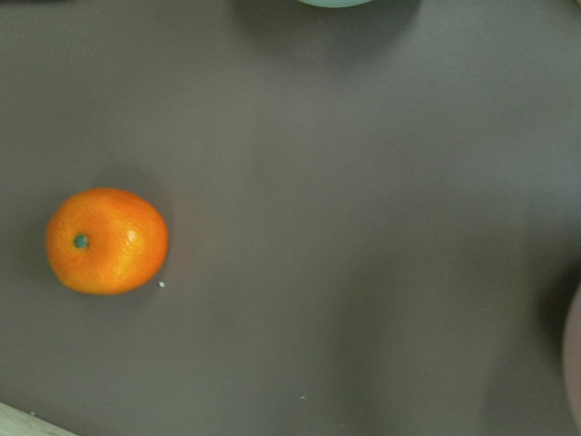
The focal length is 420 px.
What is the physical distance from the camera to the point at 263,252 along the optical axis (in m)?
0.289

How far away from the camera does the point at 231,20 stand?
29.3 cm

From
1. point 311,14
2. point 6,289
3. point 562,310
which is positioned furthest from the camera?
point 6,289

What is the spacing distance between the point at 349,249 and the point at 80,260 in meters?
0.170

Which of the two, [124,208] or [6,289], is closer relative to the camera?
[124,208]

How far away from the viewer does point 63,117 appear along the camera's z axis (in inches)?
12.30

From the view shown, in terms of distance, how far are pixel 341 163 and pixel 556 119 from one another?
0.445 ft

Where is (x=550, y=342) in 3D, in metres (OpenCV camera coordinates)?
(0.161, 0.078, 0.260)

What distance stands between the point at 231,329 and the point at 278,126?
0.143 metres

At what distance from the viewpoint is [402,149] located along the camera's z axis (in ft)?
0.902

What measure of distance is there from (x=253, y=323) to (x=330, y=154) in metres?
0.127

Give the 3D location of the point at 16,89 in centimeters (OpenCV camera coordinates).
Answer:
(-21.0, -9.7, 31.9)

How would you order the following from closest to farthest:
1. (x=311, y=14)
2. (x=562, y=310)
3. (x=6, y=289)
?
(x=562, y=310) → (x=311, y=14) → (x=6, y=289)

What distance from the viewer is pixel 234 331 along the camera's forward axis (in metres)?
0.291

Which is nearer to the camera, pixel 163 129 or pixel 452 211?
pixel 452 211

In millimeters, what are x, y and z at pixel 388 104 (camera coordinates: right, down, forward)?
(63, -74, 276)

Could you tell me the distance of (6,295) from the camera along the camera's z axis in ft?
1.043

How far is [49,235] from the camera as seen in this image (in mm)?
269

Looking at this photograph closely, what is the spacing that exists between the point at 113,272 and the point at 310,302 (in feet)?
0.418

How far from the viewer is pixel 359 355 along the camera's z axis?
0.913 ft

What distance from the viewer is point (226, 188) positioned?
293 millimetres

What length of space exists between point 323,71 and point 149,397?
259mm
